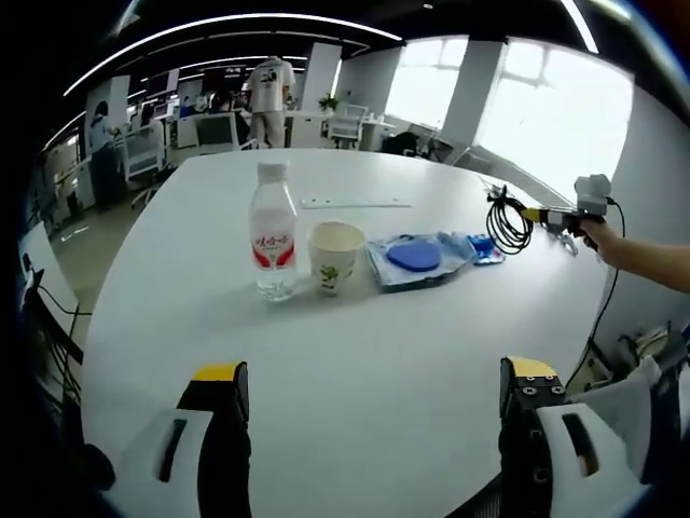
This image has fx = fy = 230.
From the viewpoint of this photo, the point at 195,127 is 1.23 m away.
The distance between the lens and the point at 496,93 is 1.84 m.
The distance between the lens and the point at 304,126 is 2.54 m.
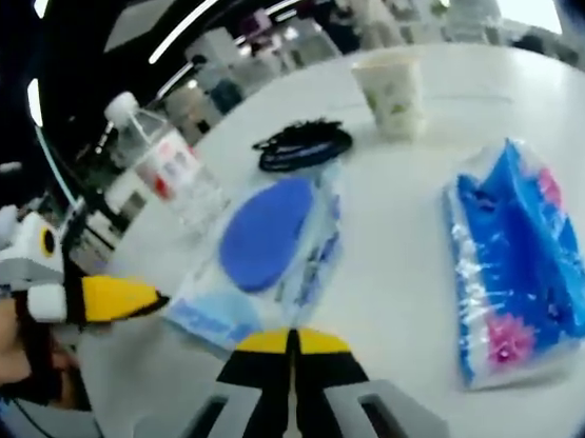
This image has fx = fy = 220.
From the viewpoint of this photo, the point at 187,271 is 0.21 m away.
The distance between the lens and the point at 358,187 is 0.18 m.
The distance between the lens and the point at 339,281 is 0.13 m.
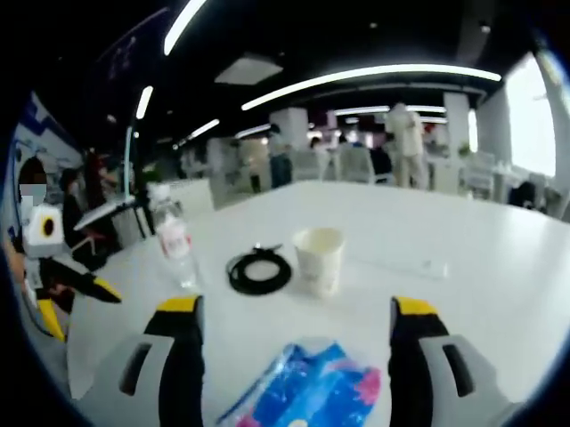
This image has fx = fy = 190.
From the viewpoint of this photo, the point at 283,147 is 3.43 m away.
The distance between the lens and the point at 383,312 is 0.20 m.
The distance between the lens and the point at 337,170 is 3.31 m.
